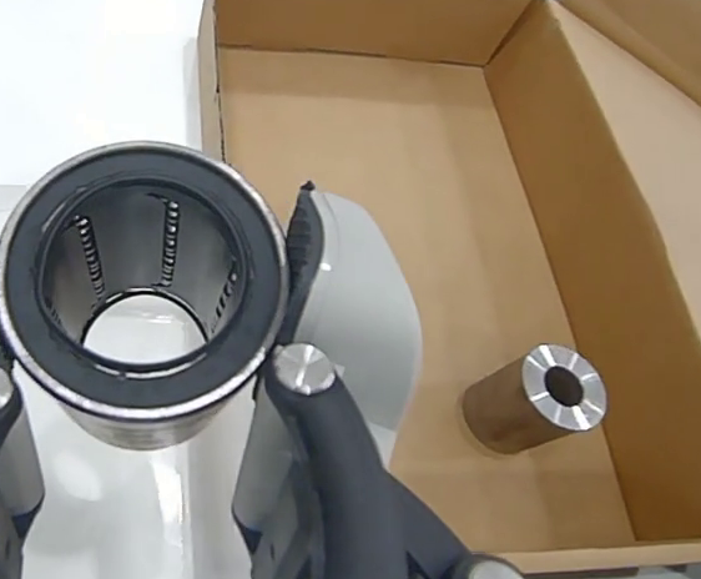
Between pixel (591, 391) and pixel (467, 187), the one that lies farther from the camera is pixel (467, 187).
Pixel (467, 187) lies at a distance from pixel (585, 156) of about 0.065 m.
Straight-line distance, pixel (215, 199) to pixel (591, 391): 0.238 m.
